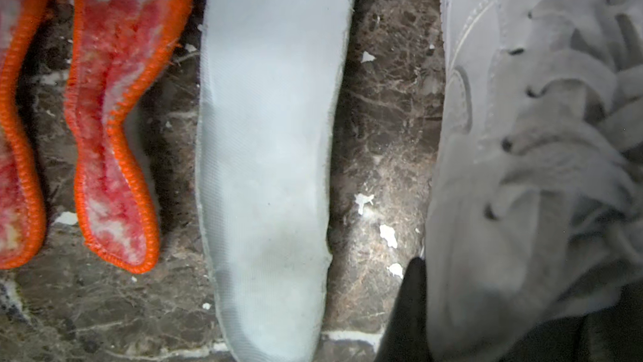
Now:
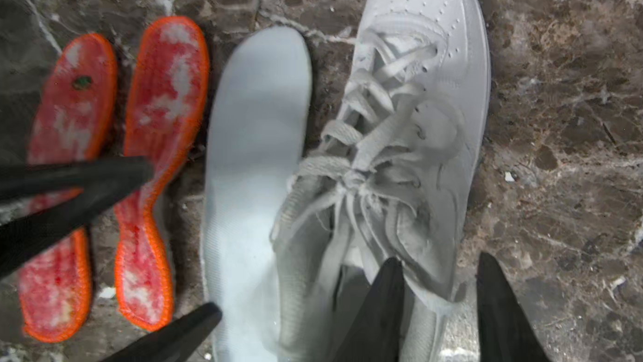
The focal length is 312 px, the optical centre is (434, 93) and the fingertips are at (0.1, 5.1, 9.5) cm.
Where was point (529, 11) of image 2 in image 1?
out of view
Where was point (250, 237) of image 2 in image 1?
[264, 178]
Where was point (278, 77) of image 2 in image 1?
out of view
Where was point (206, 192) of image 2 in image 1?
[201, 110]
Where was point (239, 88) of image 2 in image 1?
out of view
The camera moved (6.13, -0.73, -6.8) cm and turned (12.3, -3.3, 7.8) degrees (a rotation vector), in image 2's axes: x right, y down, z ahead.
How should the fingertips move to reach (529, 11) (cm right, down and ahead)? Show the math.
Same point in image 1: out of view, so can't triangulate
Depth by eye ≈ 25.4 cm
Right of the camera ≈ 7.8 cm
Down from the camera ≈ -6.2 cm
Offset = (right, down, depth) - fingertips = (7.8, -6.2, 25.4) - (0.1, 5.1, 9.5) = (7.7, -11.3, 15.9) cm
Between the fingers? no
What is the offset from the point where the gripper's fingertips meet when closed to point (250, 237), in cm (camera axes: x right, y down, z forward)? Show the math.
Same point in image 1: (264, 178)
Lens distortion: small
Corrected for the turn = (264, 178) rotated by (-12.3, 3.3, -7.8) degrees = (290, 275)
Disparity in x = 290 - 250 = 40 px
Pixels from centre = 290 - 434 = -144 px
Depth = (focal length · move right - pixels from centre · move ahead) / disparity = (312 · 6.13 - (-144) · (-6.8)) / 40 = (1912.56 - 979.2) / 40 = 933.36 / 40 = 23.3 cm
Right of the camera ≈ -13.7 cm
Down from the camera ≈ 10.0 cm
Offset = (right, down, depth) - fingertips = (-13.7, 10.0, 23.3) - (0.1, 5.1, 9.5) = (-13.8, 4.9, 13.8) cm
Between the fingers? no
